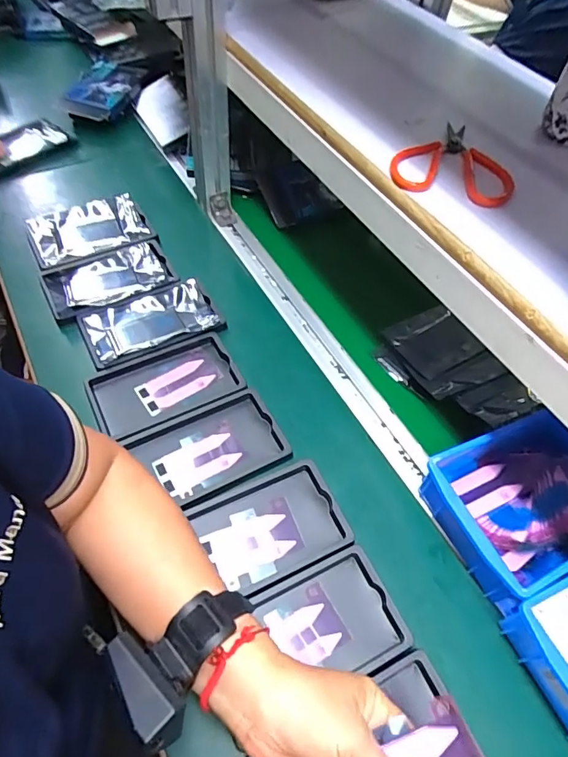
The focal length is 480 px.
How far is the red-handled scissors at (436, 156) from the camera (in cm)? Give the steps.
Edge pixels: (390, 161), (515, 188)
Actual size across the view ~ 11.4 cm
Size in the image = sqrt((515 - 390)**2 + (188 - 161)**2) = 128 px
Depth = focal length * actual size / size in the image = 480 * 11.4 / 128 = 42.8 cm
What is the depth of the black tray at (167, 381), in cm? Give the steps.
Edge pixels: (96, 414), (229, 357)
Actual size across the view ~ 16.1 cm
Size in the image = sqrt((229 - 96)**2 + (414 - 357)**2) = 145 px
Depth = focal length * actual size / size in the image = 480 * 16.1 / 145 = 53.3 cm
